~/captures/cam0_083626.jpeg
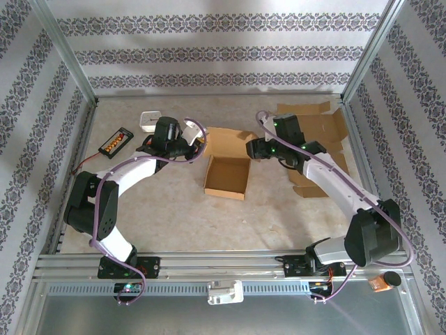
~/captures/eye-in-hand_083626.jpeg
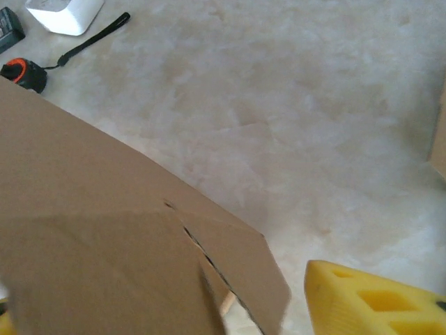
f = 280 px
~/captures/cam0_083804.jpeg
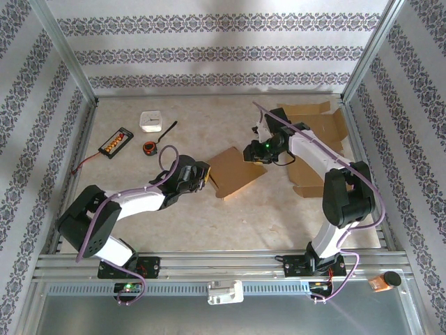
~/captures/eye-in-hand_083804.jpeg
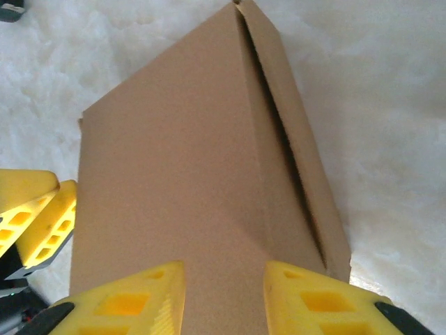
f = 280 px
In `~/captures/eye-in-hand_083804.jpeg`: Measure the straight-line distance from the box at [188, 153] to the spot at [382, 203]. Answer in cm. 11.6 cm
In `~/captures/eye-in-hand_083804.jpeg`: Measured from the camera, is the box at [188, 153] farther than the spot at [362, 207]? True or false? False
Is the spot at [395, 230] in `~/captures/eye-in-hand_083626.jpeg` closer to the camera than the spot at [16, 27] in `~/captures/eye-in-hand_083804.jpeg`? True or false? True
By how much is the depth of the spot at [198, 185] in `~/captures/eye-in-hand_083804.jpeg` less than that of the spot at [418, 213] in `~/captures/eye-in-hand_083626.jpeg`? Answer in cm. 11.7 cm
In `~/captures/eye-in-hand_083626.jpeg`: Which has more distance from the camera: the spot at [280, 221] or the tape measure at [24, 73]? The tape measure at [24, 73]
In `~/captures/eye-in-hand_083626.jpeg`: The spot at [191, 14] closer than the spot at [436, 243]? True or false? False
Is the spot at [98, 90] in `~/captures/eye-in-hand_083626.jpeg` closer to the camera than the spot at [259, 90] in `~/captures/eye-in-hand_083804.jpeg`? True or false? False
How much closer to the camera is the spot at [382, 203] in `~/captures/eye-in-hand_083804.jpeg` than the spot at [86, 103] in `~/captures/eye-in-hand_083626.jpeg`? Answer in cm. 21.3 cm
